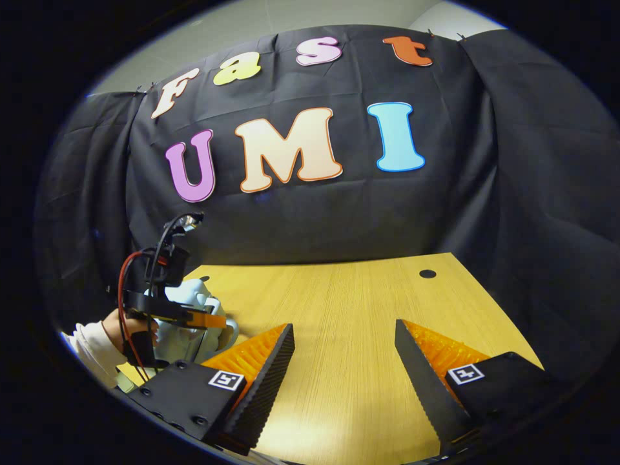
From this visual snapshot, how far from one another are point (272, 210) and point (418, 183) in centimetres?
55.1

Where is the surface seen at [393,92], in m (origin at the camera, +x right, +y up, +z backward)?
(0.289, 0.620, -0.576)

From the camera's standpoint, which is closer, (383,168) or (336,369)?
(336,369)

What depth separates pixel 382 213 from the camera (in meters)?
0.704

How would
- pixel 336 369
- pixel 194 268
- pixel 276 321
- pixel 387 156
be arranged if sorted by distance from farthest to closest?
1. pixel 194 268
2. pixel 387 156
3. pixel 276 321
4. pixel 336 369

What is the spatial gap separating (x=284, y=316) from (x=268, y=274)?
11.13 inches

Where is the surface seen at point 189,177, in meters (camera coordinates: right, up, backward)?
(-0.544, 0.276, -0.779)

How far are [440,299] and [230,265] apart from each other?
0.859 meters

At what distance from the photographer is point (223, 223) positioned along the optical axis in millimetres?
830

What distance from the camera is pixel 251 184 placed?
75.5 cm

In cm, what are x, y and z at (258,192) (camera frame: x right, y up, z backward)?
(-19.8, 17.0, -76.2)

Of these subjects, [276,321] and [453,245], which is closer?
[276,321]

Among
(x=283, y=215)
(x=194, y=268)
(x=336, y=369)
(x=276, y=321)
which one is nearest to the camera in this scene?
(x=336, y=369)

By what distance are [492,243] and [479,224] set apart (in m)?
0.132

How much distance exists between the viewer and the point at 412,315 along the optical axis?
42.7 centimetres

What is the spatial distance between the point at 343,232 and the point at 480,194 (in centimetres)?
58.6

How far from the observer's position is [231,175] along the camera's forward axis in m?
0.757

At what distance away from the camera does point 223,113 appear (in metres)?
0.699

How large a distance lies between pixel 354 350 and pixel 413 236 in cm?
53.1

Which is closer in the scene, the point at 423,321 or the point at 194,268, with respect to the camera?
the point at 423,321

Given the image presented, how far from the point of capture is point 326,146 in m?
0.677

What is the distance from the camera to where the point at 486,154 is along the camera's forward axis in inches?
21.04

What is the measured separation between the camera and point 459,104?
0.508 meters
